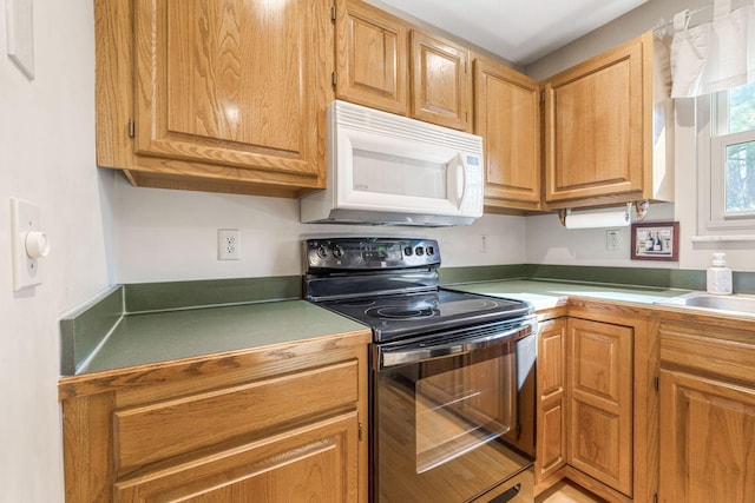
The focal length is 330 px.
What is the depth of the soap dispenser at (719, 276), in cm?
152.1
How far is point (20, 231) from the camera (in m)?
0.481
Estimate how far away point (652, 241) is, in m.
1.766
